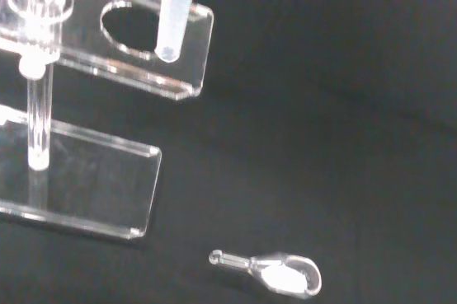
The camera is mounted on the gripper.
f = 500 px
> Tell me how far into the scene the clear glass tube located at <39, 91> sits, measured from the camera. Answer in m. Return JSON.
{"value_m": 0.354}
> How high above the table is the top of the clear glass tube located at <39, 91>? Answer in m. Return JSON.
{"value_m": 0.109}
